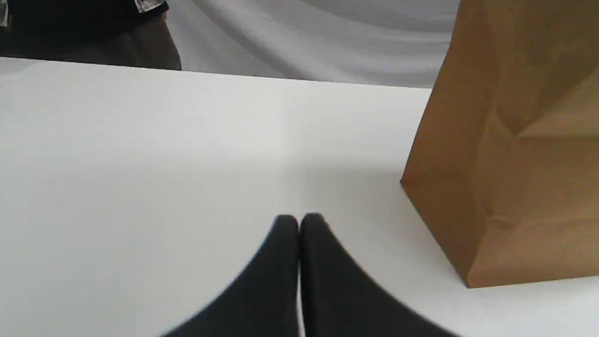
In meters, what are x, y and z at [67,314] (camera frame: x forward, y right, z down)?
(0.299, -0.156, 0.098)

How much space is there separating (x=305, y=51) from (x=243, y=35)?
0.137m

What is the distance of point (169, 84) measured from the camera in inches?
24.22

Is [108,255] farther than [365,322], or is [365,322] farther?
[108,255]

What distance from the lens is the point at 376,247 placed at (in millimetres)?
383

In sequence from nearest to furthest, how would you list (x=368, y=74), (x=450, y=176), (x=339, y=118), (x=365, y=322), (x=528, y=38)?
1. (x=365, y=322)
2. (x=528, y=38)
3. (x=450, y=176)
4. (x=339, y=118)
5. (x=368, y=74)

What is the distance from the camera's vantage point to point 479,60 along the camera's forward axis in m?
0.308

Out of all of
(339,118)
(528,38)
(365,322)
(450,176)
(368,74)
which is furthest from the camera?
(368,74)

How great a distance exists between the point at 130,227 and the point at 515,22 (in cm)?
32.9

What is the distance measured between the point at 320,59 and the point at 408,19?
209 mm

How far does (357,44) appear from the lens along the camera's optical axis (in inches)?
37.36

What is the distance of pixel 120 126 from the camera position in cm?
50.6

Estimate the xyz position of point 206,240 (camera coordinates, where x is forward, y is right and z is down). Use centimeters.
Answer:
(36.9, -7.8, 6.0)

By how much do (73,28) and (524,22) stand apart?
67.1 cm

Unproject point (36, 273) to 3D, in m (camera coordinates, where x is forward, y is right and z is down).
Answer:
(0.324, -0.192, 0.077)

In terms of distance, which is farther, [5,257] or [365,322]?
[5,257]

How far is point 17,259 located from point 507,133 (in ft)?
1.188

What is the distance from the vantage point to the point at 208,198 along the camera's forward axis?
1.360 ft

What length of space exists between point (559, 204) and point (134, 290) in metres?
0.304

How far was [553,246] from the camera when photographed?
0.334 m

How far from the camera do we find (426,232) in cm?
40.6

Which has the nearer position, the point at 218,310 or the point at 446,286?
the point at 218,310

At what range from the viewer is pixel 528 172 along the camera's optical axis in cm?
28.6
